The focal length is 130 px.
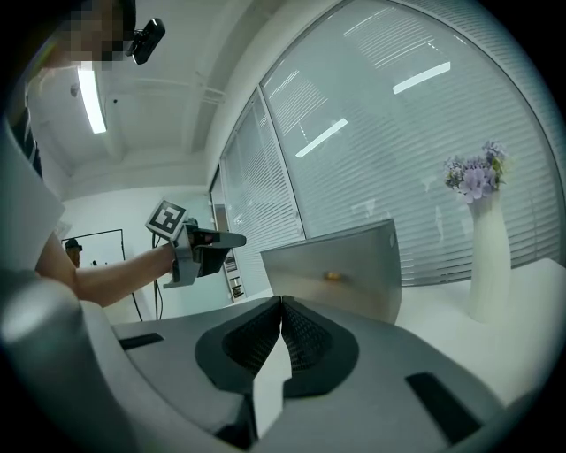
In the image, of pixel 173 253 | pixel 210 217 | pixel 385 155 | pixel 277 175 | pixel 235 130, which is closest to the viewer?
pixel 173 253

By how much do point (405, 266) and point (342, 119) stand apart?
61.9cm

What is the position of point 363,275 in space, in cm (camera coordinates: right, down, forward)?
(12.0, 7.3, 18.0)

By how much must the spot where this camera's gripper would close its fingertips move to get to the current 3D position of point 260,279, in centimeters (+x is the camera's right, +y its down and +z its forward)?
(-20.4, 40.2, 102.0)

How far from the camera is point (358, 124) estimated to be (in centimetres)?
40.4

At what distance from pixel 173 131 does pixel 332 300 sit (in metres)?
3.407

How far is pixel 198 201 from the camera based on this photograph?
87.95 inches

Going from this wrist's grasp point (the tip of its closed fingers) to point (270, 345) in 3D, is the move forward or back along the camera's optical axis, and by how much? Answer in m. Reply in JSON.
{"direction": "back", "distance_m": 0.022}

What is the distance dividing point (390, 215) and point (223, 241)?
1.672 feet

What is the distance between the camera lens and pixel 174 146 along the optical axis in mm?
2137

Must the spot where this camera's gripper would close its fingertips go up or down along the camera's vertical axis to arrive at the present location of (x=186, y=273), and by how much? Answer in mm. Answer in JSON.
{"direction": "down", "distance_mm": 31}

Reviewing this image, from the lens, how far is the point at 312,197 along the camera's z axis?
0.626 metres

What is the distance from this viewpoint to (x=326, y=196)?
1.869 feet

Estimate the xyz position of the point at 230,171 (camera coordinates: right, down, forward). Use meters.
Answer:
(-0.640, -0.671, 1.452)

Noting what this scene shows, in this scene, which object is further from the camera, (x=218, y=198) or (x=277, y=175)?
(x=218, y=198)

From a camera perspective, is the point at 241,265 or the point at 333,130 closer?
the point at 333,130

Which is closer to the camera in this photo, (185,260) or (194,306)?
(185,260)

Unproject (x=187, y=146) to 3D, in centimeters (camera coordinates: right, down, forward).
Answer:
(-205.5, -171.9, 219.4)

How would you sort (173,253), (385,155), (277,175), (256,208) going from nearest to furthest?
(173,253), (385,155), (277,175), (256,208)

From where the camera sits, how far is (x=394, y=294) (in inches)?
8.42

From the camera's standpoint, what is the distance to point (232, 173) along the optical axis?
55.54 inches

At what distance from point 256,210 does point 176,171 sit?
2433 mm

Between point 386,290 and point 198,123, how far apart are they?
322.6 centimetres

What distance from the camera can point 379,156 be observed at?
1.239ft

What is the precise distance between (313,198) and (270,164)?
438mm

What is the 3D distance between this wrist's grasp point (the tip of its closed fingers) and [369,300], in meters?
0.168

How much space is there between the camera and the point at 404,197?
1.120ft
